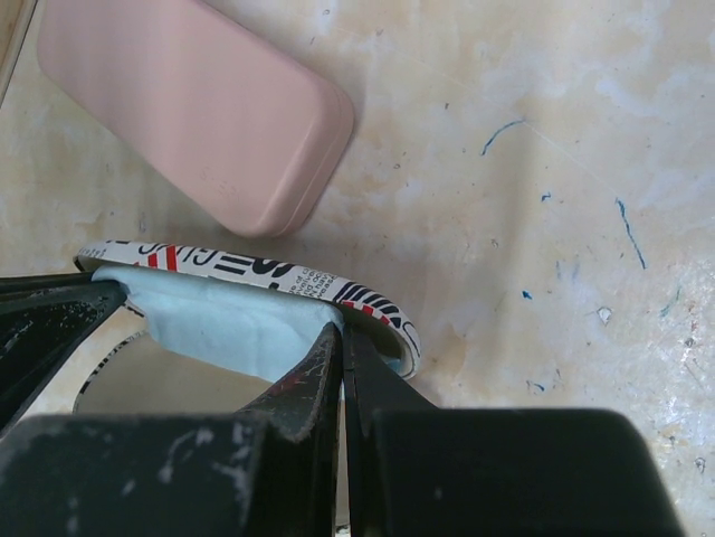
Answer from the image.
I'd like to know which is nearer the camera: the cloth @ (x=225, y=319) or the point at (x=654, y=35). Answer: The closer one is the point at (x=654, y=35).
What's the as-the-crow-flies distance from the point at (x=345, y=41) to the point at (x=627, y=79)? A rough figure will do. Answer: Estimated: 10 cm.
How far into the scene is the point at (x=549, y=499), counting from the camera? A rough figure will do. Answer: 3 cm from the camera.
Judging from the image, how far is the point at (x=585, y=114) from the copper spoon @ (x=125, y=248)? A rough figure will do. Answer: I don't see a copper spoon.
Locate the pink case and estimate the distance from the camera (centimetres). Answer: (x=191, y=106), 18 cm
